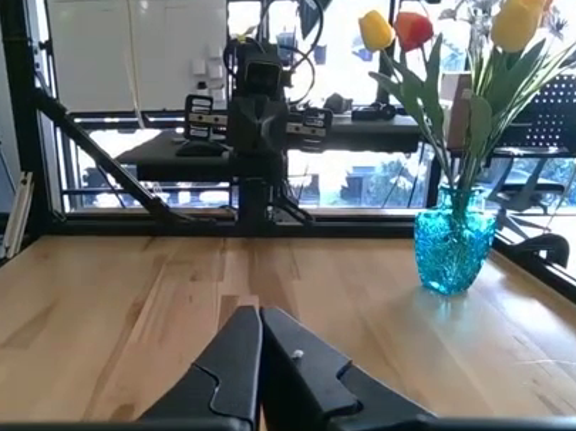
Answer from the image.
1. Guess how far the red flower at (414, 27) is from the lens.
48.3 cm
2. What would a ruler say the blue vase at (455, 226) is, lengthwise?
12.3 cm
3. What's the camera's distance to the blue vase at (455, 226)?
52.8 cm
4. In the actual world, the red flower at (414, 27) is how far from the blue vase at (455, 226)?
22.2 cm
